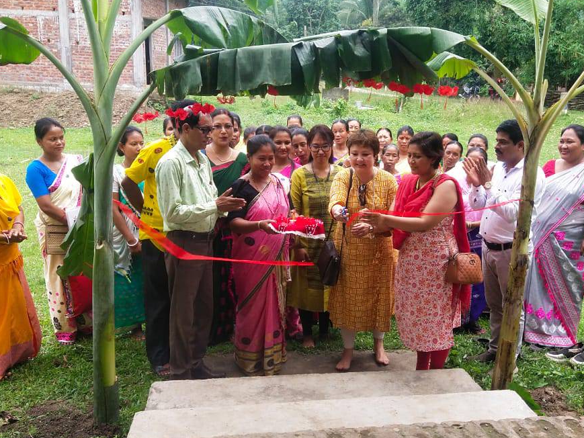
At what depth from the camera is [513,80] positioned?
10.7 ft

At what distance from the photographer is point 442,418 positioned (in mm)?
3006

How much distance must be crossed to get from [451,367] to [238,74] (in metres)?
2.77

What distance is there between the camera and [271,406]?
3210 millimetres

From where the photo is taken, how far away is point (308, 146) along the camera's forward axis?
499cm

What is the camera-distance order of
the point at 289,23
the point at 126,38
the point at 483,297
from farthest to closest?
1. the point at 289,23
2. the point at 126,38
3. the point at 483,297

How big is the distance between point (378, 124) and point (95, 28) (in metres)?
13.5

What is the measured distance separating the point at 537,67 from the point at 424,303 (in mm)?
1645

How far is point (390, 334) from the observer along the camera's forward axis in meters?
5.20

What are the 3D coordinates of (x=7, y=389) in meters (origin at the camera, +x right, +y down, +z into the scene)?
(-2.00, 1.20, 4.33)

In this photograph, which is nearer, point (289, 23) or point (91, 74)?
point (91, 74)

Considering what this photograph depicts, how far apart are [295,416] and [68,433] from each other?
1.58m

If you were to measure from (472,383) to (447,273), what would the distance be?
0.71 m

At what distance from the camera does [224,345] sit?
5.08m

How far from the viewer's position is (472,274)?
3703 mm

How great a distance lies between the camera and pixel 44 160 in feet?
15.7

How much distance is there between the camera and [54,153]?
477 centimetres

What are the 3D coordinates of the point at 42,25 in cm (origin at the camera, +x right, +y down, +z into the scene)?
(-703, -547, 1746)

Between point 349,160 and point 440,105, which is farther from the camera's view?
point 440,105

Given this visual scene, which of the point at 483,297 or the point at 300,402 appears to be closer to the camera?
the point at 300,402

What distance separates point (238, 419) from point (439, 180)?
184 centimetres

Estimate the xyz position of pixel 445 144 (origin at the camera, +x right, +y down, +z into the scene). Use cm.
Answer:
(143, -70, 543)

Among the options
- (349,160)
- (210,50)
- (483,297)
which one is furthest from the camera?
(483,297)
